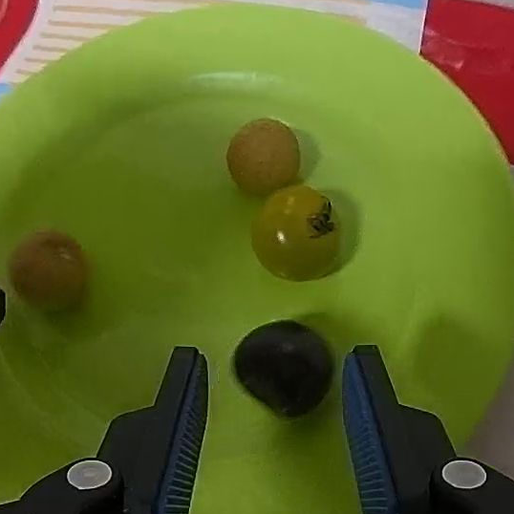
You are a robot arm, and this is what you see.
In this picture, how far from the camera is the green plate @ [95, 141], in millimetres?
Somewhere near 231 mm.

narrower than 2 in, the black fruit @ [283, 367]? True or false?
true

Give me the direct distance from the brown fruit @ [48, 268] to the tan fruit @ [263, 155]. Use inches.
About 3.2 in apart.

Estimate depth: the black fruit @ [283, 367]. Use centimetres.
Somewhere near 15.3 cm.

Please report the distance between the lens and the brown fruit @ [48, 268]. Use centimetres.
Looks like 17.9 cm.

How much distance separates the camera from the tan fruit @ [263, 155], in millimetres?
Somewhere near 196 mm.

